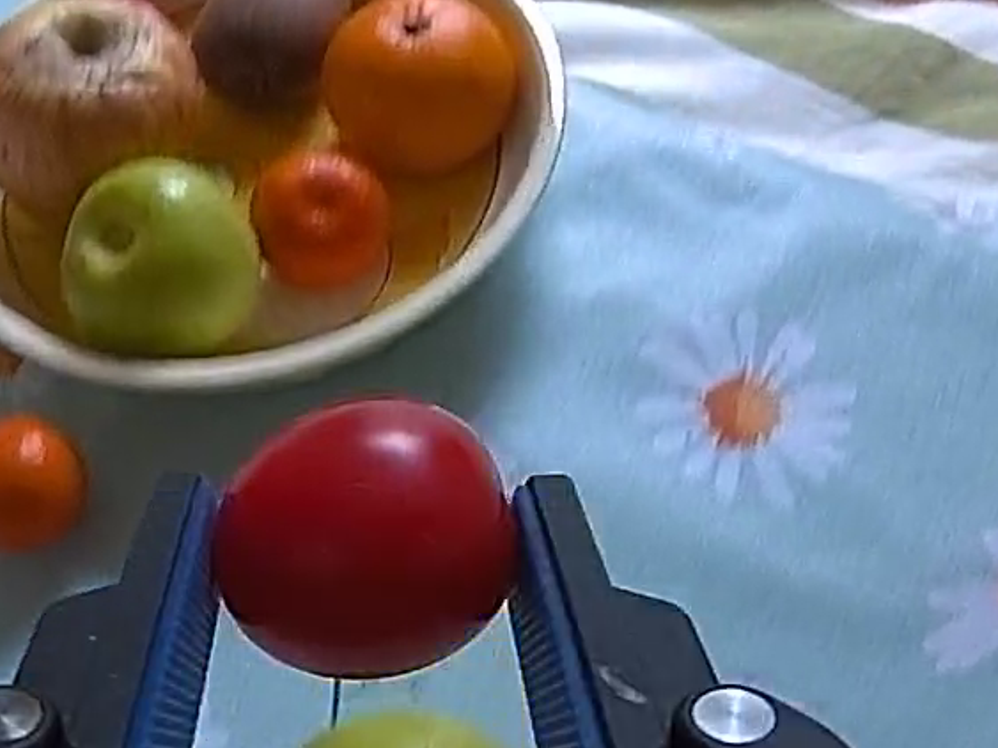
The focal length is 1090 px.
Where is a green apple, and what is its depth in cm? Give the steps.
Position in the image: (158, 268)
Opposite edges: (62, 257), (257, 257)
Size in the image = 257 - 62 = 195 px
Real size ≈ 5.1 cm
Distance = focal length · real size / size in the image = 1090 · 5.1 / 195 = 28.5 cm
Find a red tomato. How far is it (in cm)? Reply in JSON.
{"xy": [366, 541], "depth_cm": 10.8}
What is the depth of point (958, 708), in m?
0.218
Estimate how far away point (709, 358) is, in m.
0.290
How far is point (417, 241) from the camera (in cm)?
32.0
